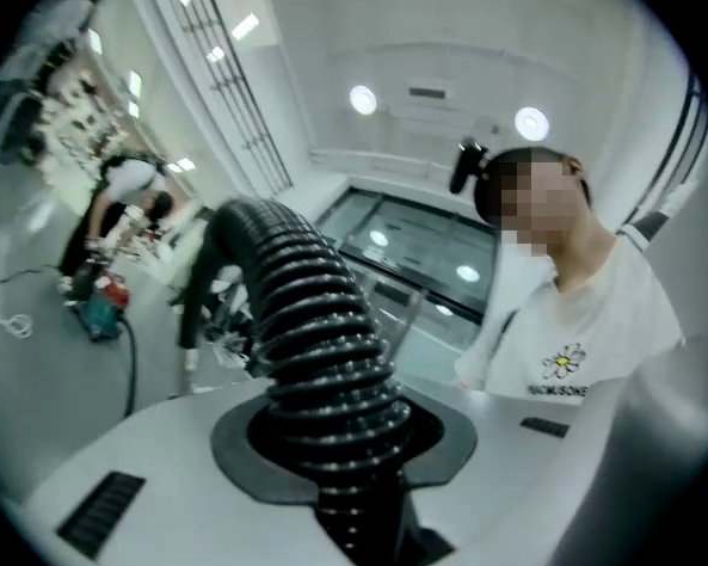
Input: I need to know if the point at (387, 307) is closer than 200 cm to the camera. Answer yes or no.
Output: No.
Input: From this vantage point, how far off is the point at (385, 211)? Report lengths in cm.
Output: Close to 388.8 cm.
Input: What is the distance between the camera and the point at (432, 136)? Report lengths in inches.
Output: Around 117.7 in.
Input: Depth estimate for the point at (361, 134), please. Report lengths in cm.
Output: The depth is 372.3 cm.
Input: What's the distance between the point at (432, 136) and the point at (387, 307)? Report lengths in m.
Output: About 3.583 m.
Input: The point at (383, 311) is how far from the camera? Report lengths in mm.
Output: Around 2655 mm.
